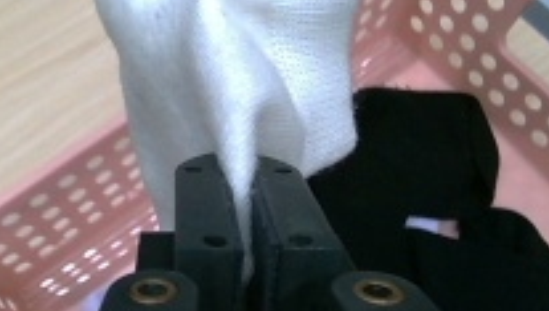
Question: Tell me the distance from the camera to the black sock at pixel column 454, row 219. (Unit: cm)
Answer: 31.2 cm.

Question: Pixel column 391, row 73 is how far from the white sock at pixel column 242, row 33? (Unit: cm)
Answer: 24.8 cm.

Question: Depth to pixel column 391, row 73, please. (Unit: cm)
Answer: 35.7 cm.

